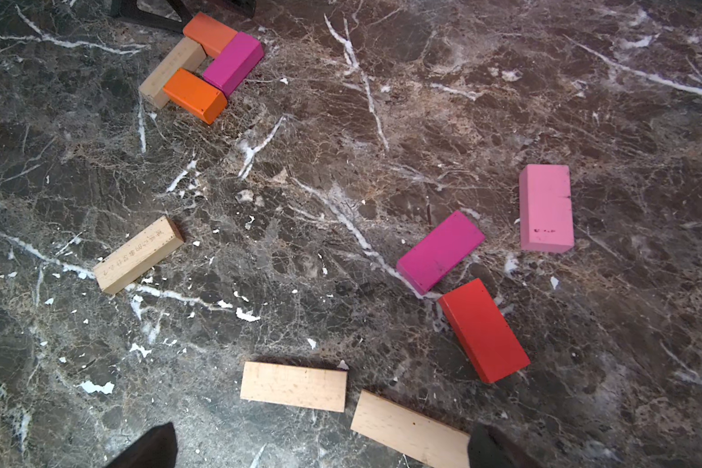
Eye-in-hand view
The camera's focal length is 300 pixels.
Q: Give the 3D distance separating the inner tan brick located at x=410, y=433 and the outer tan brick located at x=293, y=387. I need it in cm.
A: Looks like 8.2 cm.
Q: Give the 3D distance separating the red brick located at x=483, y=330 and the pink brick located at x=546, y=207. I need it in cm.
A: Looks like 9.9 cm.
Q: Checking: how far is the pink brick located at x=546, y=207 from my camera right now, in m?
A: That's 0.219 m.
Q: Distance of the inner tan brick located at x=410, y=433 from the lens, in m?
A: The depth is 0.194 m.
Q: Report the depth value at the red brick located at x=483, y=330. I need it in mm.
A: Somewhere near 204 mm.
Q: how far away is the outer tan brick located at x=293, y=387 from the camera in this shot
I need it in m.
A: Its depth is about 0.212 m.
